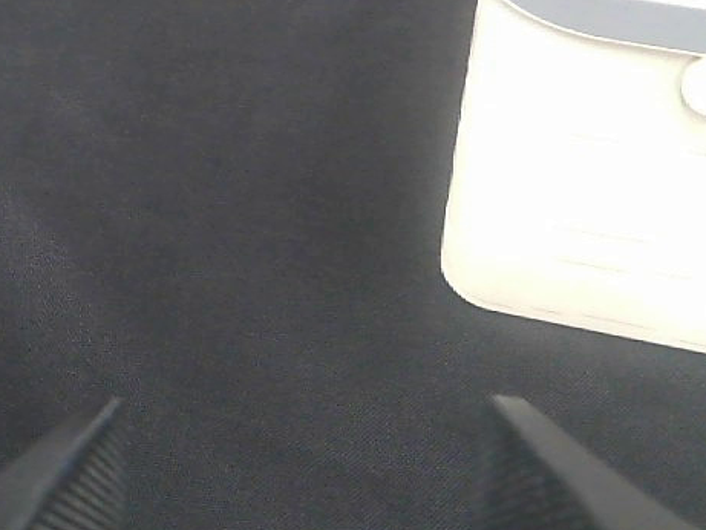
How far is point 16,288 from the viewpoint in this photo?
0.414 metres

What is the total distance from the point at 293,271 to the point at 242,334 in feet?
0.167

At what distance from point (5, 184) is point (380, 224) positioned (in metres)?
0.232

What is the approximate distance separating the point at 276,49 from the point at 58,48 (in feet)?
0.521

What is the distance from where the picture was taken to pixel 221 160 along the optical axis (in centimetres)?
49.0

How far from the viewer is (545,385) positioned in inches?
15.97

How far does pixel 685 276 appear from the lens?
37.6 centimetres

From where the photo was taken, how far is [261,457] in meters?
0.368

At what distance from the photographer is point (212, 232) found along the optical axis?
1.481ft

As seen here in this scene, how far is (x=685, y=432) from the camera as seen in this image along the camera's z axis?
15.55 inches

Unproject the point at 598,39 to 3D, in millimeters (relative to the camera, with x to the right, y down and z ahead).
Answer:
(86, -80, 278)

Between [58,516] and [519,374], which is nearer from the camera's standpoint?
[58,516]

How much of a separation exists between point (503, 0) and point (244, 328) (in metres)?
0.214

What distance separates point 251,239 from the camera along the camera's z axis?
0.451 metres

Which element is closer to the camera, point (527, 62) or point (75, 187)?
point (527, 62)

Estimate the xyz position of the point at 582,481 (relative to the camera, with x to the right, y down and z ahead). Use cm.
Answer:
(2.7, 2.5, 9.3)

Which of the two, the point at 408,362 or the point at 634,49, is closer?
the point at 634,49

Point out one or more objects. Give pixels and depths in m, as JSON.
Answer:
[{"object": "white container", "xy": [637, 173], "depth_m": 0.329}]
